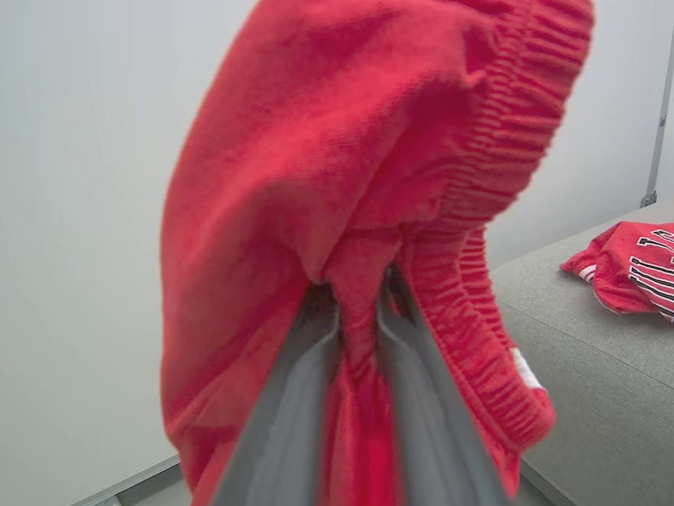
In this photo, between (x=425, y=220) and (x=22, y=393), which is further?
(x=22, y=393)

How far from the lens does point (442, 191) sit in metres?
0.082

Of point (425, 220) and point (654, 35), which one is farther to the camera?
point (654, 35)

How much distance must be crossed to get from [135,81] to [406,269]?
56.7 centimetres

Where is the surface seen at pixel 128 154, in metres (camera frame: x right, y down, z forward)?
(-0.290, -0.138, 0.542)

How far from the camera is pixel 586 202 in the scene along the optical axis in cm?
108.0

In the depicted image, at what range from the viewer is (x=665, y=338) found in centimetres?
39.2

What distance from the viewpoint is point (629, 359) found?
397 mm

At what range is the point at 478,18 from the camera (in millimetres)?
72

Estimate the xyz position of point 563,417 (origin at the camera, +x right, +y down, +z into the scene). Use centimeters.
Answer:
(28.7, 20.9, 45.4)

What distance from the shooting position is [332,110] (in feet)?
0.249

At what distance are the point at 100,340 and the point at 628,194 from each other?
149.5 cm

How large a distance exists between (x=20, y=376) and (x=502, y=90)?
28.20 inches

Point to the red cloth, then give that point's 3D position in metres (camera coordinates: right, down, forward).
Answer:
(368, 179), at (0.007, -0.015, 0.078)

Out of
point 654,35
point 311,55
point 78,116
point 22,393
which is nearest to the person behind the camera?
point 311,55

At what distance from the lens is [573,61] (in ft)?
0.236

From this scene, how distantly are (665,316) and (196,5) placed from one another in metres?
0.711

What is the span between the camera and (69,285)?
0.555m
